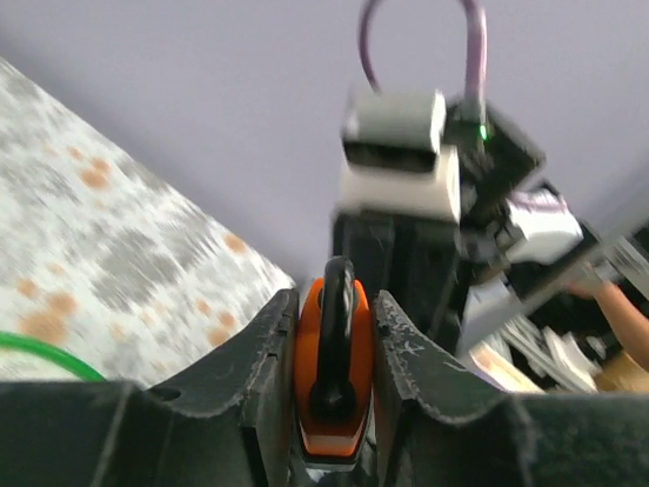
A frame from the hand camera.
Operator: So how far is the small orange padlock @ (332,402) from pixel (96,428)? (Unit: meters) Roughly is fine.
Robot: Approx. 0.08 m.
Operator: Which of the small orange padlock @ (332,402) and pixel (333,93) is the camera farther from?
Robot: Pixel (333,93).
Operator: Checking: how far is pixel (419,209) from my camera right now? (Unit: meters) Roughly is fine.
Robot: Approx. 0.25 m.
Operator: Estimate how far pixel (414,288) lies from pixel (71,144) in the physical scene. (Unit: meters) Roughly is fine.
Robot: Approx. 0.70 m.
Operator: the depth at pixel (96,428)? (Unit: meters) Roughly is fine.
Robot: Approx. 0.03 m.
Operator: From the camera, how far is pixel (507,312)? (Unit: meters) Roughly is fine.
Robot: Approx. 0.61 m.
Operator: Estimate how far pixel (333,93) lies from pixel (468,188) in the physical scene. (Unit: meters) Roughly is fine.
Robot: Approx. 0.53 m.
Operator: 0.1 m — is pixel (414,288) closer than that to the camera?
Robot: No.
